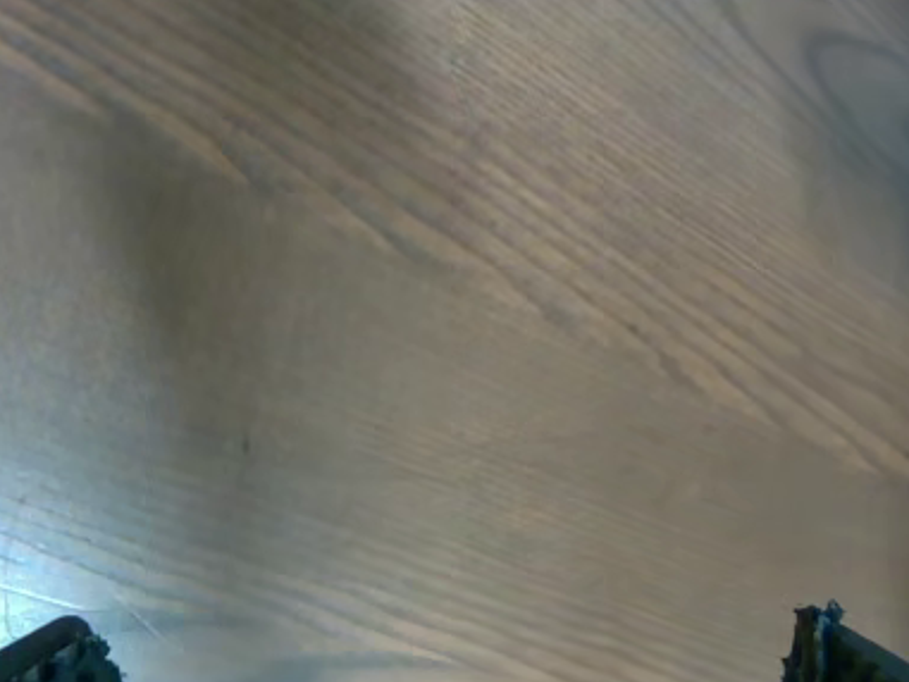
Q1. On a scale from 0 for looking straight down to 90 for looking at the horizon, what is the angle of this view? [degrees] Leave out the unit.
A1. 26

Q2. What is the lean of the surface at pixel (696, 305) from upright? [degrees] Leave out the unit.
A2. 90

